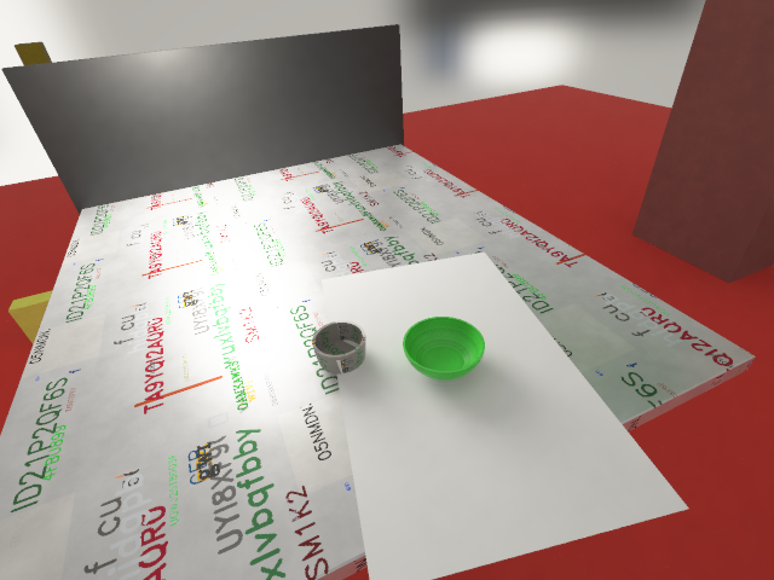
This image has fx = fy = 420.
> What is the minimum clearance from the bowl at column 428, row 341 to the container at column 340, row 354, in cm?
around 5.3 centimetres
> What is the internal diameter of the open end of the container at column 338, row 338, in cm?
around 6.6 centimetres
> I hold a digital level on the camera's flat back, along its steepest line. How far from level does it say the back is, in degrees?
around 54°
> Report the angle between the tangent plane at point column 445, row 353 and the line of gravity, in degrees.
around 89°
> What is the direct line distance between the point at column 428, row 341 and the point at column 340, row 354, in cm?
around 12.7 centimetres
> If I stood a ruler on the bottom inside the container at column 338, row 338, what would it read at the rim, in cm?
around 3.1 centimetres
